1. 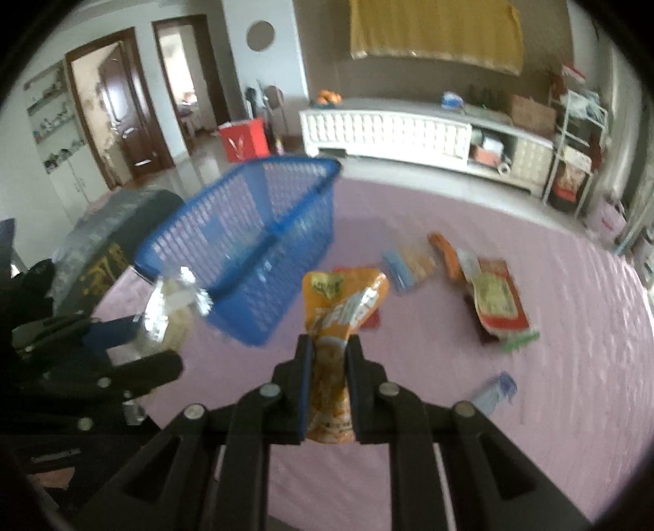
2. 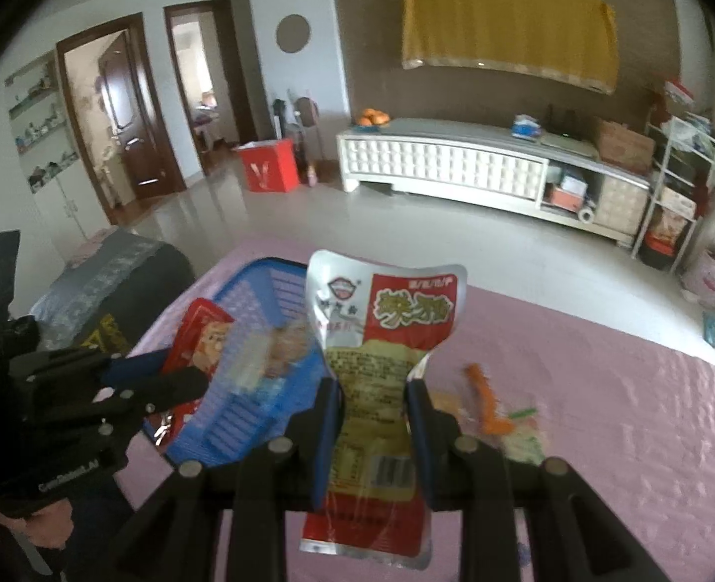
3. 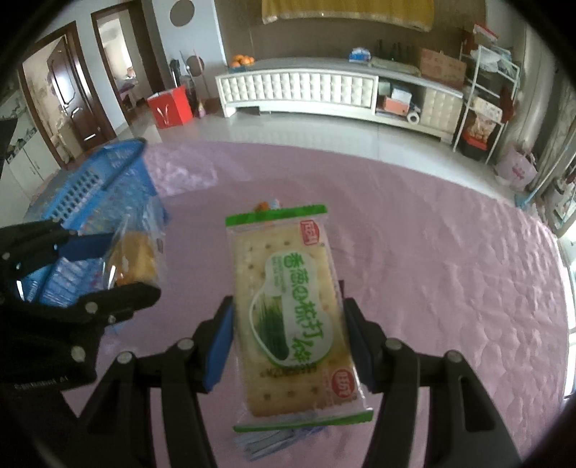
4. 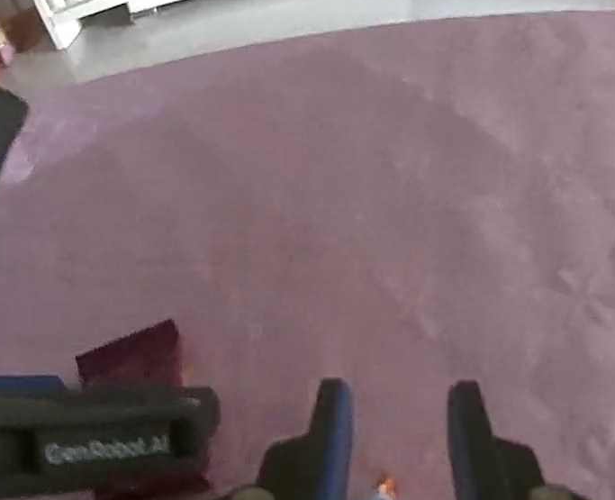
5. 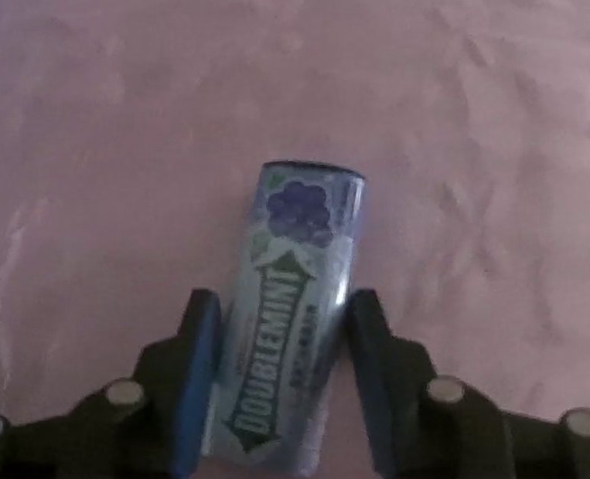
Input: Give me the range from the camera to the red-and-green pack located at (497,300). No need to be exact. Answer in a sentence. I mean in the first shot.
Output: It's 248 millimeters away.
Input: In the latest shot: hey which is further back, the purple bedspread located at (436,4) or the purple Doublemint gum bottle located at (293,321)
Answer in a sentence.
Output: The more distant is the purple bedspread.
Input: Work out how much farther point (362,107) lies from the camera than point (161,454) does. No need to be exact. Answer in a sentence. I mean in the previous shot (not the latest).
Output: That's about 185 millimeters.
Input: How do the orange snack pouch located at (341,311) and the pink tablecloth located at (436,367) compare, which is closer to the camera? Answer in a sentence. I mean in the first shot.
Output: The orange snack pouch is nearer the lens.
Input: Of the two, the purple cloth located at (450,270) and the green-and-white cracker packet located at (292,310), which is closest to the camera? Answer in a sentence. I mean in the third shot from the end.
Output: The green-and-white cracker packet is in front.
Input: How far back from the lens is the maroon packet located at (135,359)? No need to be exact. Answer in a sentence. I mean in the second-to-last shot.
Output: I'd estimate 228 millimeters.
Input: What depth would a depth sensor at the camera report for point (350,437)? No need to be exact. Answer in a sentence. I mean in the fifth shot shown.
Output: I'd say 132 millimeters.
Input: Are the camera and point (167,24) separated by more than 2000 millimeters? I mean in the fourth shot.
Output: no
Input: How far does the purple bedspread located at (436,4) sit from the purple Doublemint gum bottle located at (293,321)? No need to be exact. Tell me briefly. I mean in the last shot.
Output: Looks like 138 millimeters.
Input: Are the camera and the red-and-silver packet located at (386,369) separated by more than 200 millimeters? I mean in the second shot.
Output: no
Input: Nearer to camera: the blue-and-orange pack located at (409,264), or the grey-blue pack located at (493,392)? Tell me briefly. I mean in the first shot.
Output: the grey-blue pack
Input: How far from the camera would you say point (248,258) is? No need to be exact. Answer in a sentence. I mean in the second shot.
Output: The camera is 635 millimeters from point (248,258).
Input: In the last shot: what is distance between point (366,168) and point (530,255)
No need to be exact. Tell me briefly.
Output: Around 62 millimeters.
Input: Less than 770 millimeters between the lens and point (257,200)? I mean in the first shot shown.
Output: yes
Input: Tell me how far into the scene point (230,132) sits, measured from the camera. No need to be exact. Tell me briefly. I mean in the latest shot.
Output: Looks like 162 millimeters.
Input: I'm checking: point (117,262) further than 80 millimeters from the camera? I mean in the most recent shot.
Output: yes
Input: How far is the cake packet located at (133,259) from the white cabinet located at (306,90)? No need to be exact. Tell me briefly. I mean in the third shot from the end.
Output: Looks like 1508 millimeters.
